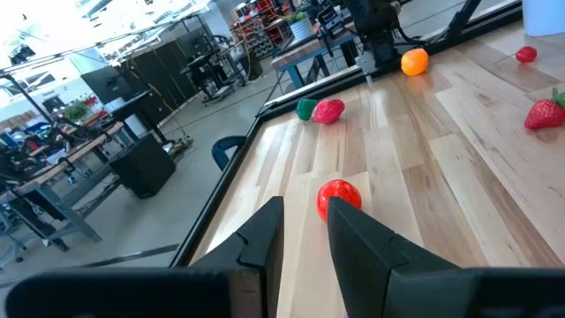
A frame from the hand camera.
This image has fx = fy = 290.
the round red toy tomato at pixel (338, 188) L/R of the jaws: right
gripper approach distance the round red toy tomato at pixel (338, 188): 20 cm
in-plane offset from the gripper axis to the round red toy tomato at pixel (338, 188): 5 cm to the right, then 9 cm down
